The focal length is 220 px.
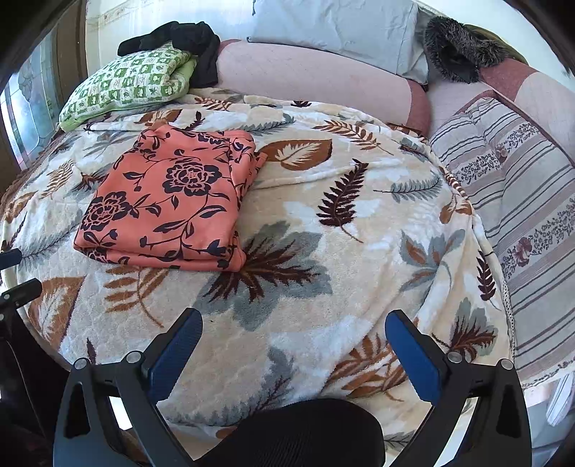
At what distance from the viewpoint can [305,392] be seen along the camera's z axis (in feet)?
0.58

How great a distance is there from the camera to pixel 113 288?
7.40 inches

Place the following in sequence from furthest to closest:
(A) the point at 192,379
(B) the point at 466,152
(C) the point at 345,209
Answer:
(B) the point at 466,152
(C) the point at 345,209
(A) the point at 192,379

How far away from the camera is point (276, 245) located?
0.27 m

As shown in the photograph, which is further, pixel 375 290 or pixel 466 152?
pixel 466 152

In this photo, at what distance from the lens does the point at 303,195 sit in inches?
13.17

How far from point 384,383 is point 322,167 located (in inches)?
14.08

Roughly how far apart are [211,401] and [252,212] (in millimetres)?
239

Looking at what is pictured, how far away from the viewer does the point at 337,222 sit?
305mm

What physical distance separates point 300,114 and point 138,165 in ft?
1.37

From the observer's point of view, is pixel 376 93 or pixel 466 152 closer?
pixel 466 152

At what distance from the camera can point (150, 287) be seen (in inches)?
7.95

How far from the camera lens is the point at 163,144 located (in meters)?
0.29

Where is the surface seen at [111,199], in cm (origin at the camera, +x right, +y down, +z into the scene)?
(-22.5, -5.6, 20.5)

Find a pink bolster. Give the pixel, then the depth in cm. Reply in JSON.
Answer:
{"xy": [316, 79], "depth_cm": 49.9}

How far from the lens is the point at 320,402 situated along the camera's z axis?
0.572 feet

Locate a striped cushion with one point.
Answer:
(520, 187)

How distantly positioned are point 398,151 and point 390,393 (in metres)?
0.52

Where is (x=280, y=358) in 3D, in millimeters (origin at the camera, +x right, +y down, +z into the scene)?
(-10, 110, 193)
